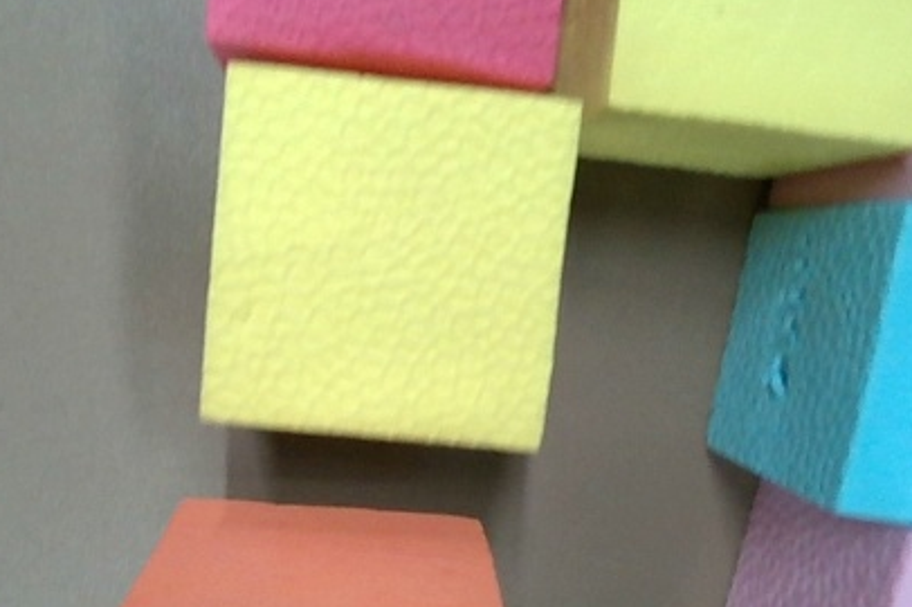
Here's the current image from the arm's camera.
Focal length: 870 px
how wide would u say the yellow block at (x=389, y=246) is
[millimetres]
58 millimetres

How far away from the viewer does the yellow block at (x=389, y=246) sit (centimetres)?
14.5 centimetres

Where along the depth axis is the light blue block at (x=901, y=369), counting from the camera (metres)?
0.158 metres

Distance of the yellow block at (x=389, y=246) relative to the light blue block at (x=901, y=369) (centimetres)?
9.7 centimetres

